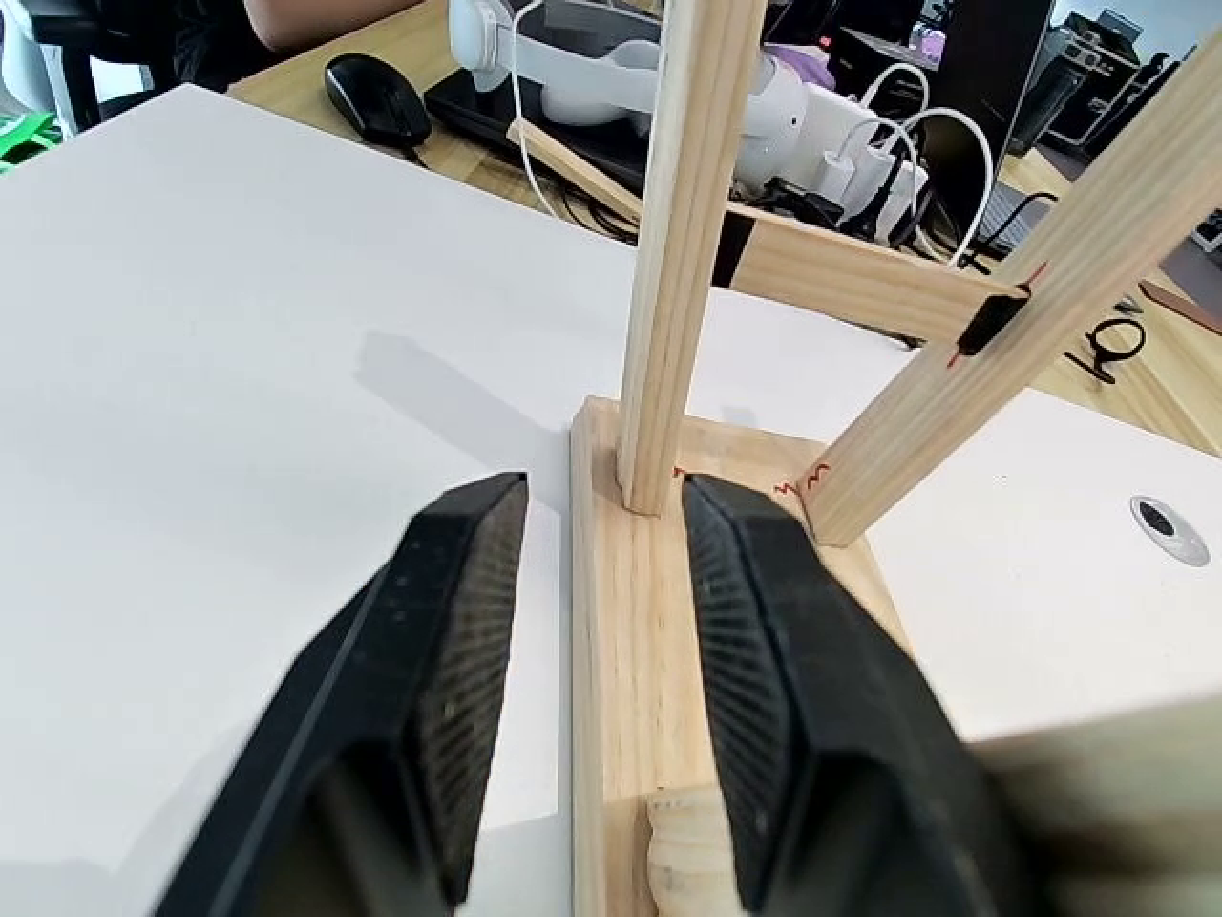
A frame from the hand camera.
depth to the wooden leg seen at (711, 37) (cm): 13.3
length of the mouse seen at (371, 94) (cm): 9.1
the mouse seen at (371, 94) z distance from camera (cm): 43.6
